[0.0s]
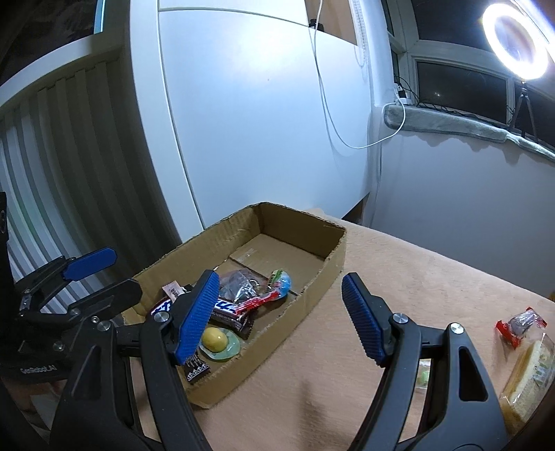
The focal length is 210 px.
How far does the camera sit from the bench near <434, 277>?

Approximately 23.3 centimetres.

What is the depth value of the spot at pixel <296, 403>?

Approximately 14.1 centimetres.

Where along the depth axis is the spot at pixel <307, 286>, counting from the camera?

Approximately 19.0 centimetres.

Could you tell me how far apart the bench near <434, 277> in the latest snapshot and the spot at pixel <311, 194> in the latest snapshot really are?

Approximately 31.9 centimetres.

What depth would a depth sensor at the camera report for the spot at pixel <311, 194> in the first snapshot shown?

Approximately 48.3 centimetres.

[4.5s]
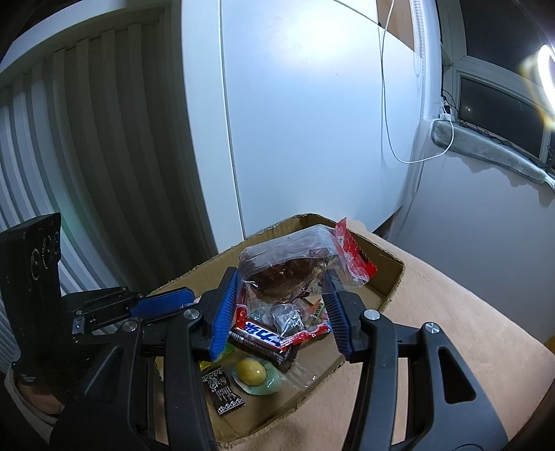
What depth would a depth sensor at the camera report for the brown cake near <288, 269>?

Approximately 9.6 centimetres.

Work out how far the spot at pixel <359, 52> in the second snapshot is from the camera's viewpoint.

Approximately 24.8 centimetres.

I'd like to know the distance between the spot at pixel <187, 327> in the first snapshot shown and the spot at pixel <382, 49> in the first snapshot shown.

Approximately 96.9 centimetres.

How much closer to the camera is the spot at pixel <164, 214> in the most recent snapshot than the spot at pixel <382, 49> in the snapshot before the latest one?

25.0 centimetres.

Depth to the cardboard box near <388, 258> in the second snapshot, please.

Approximately 22.6 centimetres.

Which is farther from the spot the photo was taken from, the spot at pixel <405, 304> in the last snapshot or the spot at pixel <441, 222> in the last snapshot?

The spot at pixel <441, 222> in the last snapshot.

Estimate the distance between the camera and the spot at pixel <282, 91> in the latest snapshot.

Approximately 20.9 centimetres.

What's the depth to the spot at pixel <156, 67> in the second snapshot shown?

Approximately 19.6 centimetres.

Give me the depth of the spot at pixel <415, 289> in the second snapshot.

Approximately 24.9 centimetres.

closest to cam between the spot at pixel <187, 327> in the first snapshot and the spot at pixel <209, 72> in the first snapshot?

The spot at pixel <187, 327> in the first snapshot.

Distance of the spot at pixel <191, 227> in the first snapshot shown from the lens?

Approximately 27.9 centimetres.

